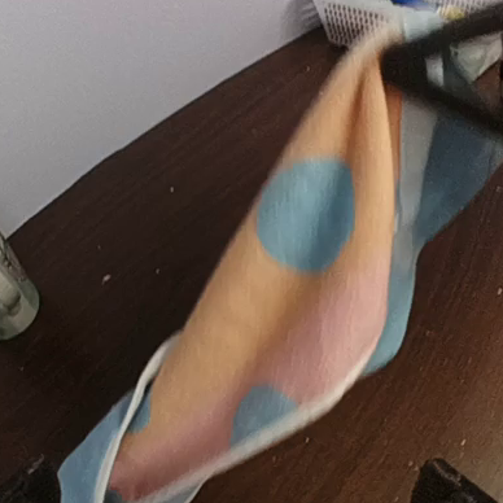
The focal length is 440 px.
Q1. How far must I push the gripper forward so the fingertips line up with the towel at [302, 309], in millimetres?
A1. about 76 mm

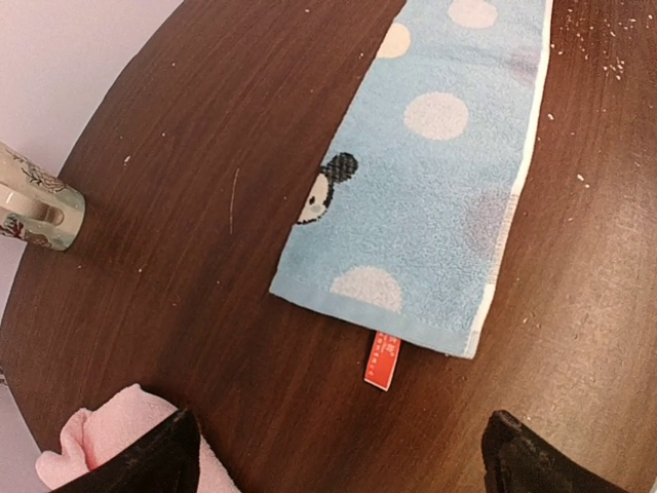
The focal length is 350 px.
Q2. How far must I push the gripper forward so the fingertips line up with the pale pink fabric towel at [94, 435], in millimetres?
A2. about 66 mm

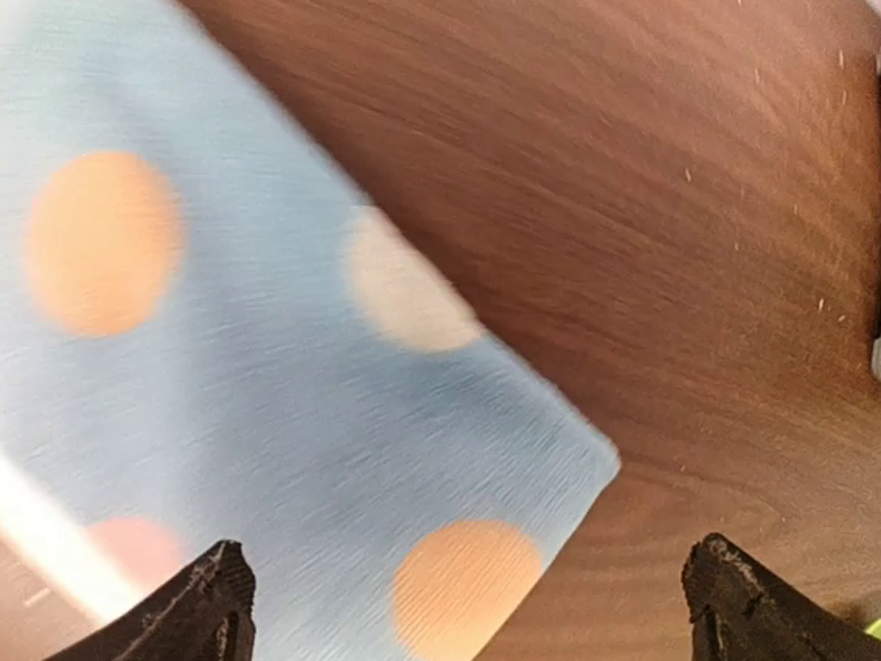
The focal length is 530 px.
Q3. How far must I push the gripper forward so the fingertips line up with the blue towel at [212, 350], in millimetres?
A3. about 39 mm

